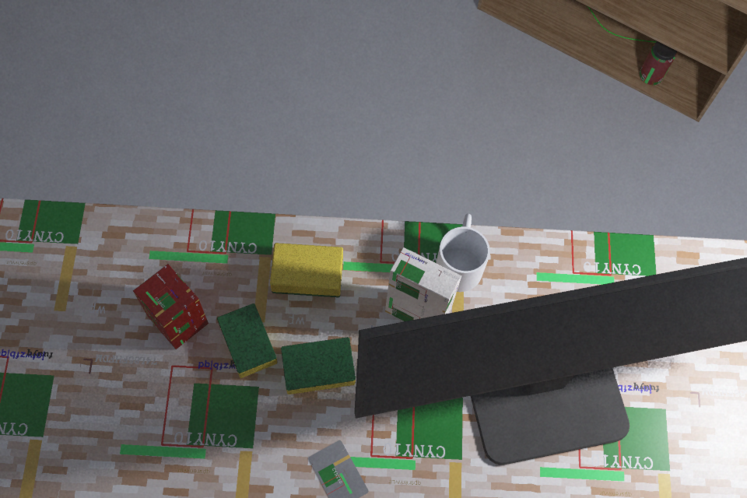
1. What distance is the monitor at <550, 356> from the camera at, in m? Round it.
1.2 m
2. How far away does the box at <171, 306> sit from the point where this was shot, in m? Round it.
1.4 m
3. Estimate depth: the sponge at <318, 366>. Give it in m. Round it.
1.4 m
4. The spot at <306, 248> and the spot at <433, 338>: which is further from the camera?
the spot at <306, 248>
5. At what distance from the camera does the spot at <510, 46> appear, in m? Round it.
2.6 m
